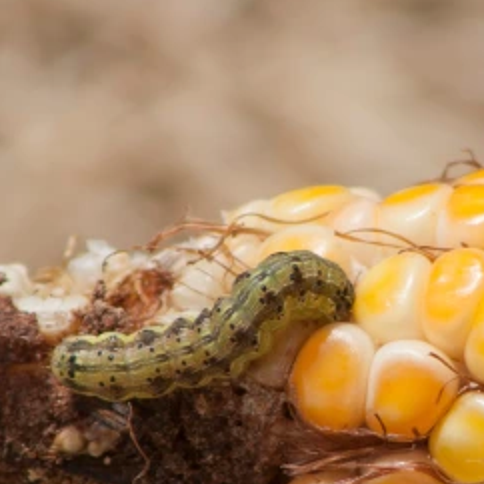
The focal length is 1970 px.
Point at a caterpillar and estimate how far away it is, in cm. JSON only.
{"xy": [209, 333], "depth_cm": 14.7}
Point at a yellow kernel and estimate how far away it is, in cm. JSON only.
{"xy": [455, 297], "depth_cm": 14.9}
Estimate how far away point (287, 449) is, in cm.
15.4
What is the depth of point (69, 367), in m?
0.150
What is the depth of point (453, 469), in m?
0.149
